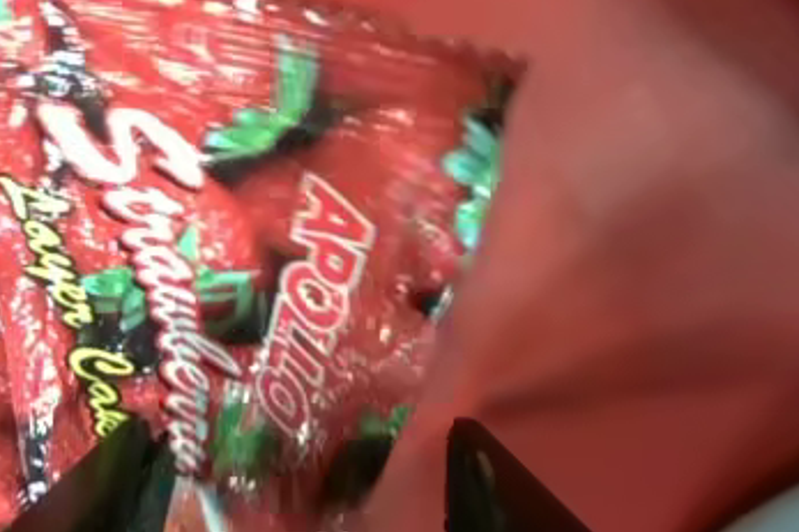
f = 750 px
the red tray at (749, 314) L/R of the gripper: right
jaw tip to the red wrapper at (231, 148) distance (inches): 1.6
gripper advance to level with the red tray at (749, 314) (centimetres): 1.3
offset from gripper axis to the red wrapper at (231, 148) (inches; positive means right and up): (-0.3, 1.6)
